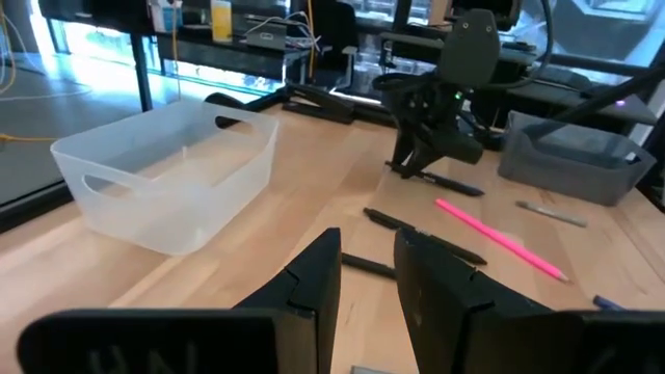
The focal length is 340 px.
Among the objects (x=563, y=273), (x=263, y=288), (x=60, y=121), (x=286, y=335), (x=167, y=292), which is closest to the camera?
(x=286, y=335)

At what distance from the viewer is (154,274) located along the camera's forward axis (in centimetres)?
28.0

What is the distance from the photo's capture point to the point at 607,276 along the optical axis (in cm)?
35.6

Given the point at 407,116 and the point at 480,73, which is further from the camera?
the point at 407,116

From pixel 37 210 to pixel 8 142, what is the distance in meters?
2.589

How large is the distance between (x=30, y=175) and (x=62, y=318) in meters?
2.508

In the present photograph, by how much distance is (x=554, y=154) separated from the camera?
0.516 metres

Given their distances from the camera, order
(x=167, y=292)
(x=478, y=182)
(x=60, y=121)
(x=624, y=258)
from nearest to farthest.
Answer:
(x=167, y=292)
(x=624, y=258)
(x=478, y=182)
(x=60, y=121)

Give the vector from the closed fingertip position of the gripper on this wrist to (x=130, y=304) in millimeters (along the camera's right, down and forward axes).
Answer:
(-165, 67, 142)

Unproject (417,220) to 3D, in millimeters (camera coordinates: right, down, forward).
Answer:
(98, 36, 407)

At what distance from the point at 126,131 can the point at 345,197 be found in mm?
261

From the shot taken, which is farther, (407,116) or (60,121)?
(60,121)

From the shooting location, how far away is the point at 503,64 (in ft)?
2.968

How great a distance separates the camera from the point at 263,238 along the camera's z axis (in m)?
0.341

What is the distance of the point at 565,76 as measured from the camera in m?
1.149

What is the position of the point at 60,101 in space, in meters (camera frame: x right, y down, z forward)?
(-2.373, -0.771, 2.873)

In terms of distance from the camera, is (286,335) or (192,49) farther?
(192,49)

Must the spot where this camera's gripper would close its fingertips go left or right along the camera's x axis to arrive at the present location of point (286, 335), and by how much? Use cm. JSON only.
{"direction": "left", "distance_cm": 1.7}

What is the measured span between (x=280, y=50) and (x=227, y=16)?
399 mm

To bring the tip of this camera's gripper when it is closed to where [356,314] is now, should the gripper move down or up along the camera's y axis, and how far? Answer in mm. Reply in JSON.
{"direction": "down", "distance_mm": 81}

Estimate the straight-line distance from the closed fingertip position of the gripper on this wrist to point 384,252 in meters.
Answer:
0.244

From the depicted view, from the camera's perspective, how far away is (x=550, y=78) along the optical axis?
108.5 centimetres

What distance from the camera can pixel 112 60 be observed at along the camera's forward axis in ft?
10.924

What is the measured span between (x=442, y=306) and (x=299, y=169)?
429 millimetres

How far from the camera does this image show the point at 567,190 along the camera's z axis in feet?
1.709

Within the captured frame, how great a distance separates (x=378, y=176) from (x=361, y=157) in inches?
2.63

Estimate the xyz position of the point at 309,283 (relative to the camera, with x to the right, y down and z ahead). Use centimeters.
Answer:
(-0.6, 1.9, 7.0)
